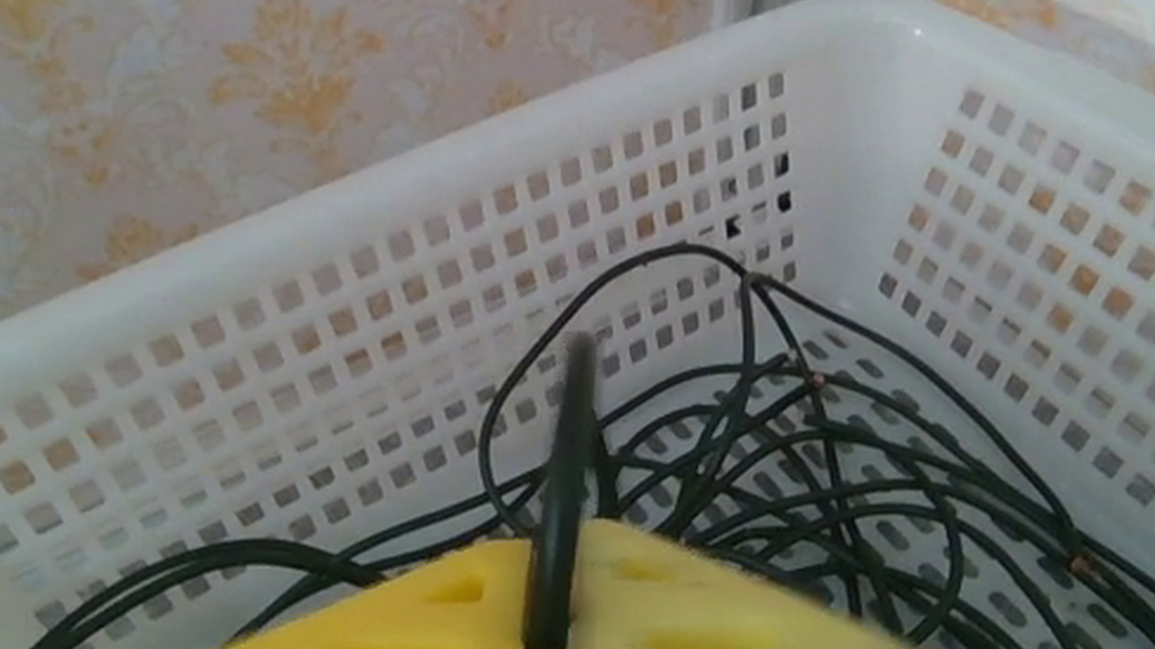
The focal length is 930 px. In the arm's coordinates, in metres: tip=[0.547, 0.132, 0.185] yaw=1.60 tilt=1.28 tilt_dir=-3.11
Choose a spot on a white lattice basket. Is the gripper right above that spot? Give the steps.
White lattice basket: pixel (1070, 242)
Going straight down, the gripper lands at: (558, 576)
Error right in the picture ≈ 0.140 m
Error up in the picture ≈ 0.142 m
Picture right, in the arm's axes = (cos(yaw), sin(yaw)) = (cos(1.60), sin(1.60)) = (-0.029, 1.000)
Picture up, in the arm's axes = (-sin(yaw), cos(yaw)) = (-1.000, -0.029)
Move = error right × picture right + error up × picture up = 0.140 × (-0.029, 1.000) + 0.142 × (-1.000, -0.029) = (-0.146, 0.136) m
New position = tip + move = (0.547, 0.132) + (-0.146, 0.136) = (0.401, 0.268) m
Length of the move = √((-0.146)² + 0.136²) = 0.200 m
Lined up (within 0.02 m)? 0.200 ≥ 0.02, so no
